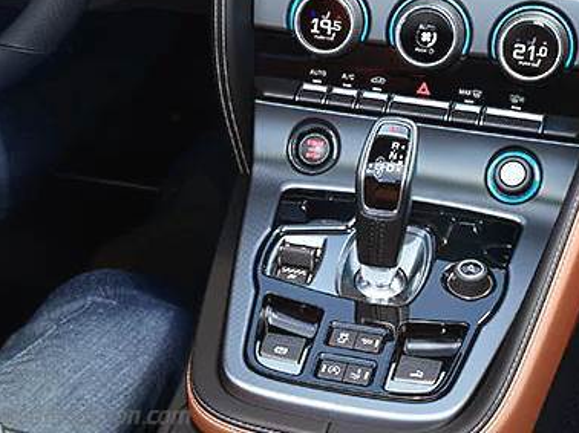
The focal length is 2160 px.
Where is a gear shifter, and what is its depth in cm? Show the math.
Location: (385, 192)
Endpoints: (376, 270), (394, 118)
Size in the image = √((394 - 376)² + (270 - 118)²) = 153 px
Physical size ≈ 9.8 cm
Depth = focal length · physical size / size in the image = 2160 · 9.8 / 153 = 138.4 cm
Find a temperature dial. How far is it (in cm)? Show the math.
Location: (533, 43)
Endpoints: (492, 46), (575, 42)
Size in the image = √((575 - 492)² + (46 - 42)²) = 83 px
Physical size ≈ 5.5 cm
Depth = focal length · physical size / size in the image = 2160 · 5.5 / 83 = 143.1 cm
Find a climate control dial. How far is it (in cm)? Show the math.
Location: (429, 31)
Endpoints: (389, 26), (469, 34)
Size in the image = √((469 - 389)² + (34 - 26)²) = 80 px
Physical size ≈ 5.4 cm
Depth = focal length · physical size / size in the image = 2160 · 5.4 / 80 = 145.8 cm
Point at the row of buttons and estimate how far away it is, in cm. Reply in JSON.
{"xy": [432, 110], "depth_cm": 147.1}
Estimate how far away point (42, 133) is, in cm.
173.5
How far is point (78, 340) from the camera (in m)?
1.448
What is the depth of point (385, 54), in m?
1.470
